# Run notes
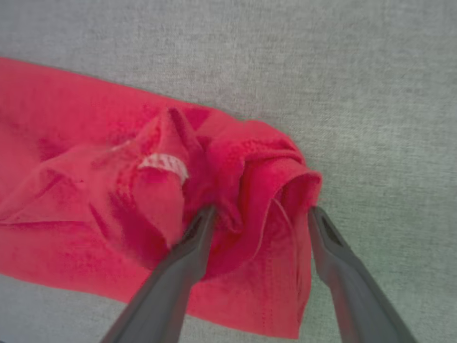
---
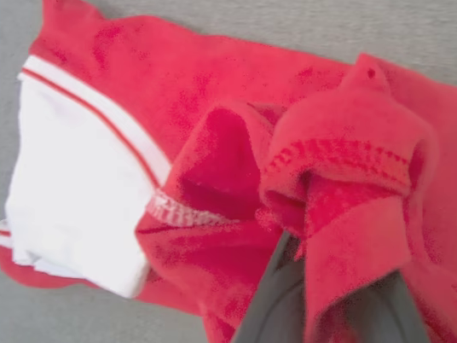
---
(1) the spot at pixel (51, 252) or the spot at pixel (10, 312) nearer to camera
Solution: the spot at pixel (51, 252)
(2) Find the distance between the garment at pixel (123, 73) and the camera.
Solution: 0.274 metres
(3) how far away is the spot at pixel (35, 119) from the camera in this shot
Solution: 0.297 metres
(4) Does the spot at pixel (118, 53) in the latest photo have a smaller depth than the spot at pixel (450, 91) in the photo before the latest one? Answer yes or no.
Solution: no
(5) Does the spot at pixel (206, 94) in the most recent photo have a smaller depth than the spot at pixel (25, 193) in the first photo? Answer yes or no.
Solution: no
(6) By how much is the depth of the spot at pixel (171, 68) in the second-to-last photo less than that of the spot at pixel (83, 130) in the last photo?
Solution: 0.139 metres
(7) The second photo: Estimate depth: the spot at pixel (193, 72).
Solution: 0.253 metres
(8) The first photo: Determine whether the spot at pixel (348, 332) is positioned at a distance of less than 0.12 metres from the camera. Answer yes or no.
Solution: yes
